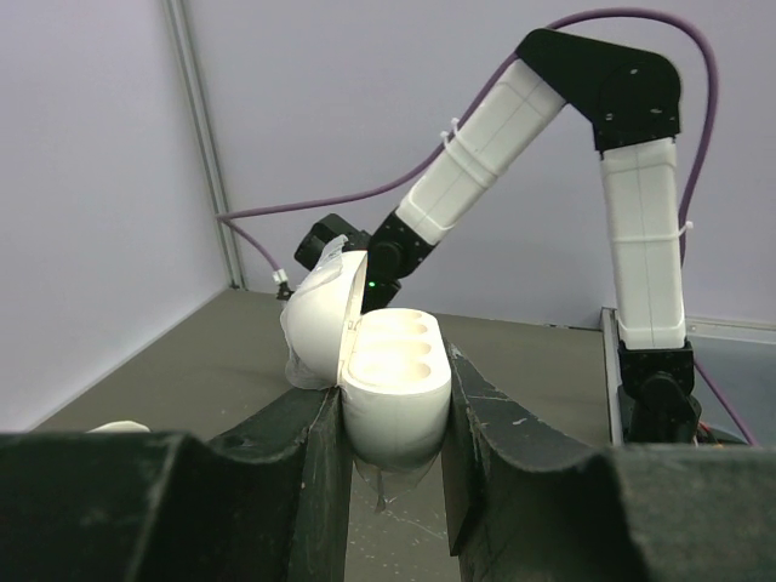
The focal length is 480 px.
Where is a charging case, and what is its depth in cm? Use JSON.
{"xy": [383, 354], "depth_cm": 11.2}
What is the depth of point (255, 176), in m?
0.90
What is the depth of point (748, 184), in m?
0.65
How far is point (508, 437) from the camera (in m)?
0.08
